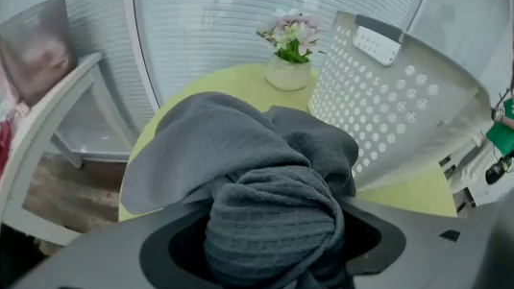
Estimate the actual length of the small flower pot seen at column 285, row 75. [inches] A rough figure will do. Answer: 5
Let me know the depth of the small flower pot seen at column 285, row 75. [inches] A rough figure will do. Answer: 14
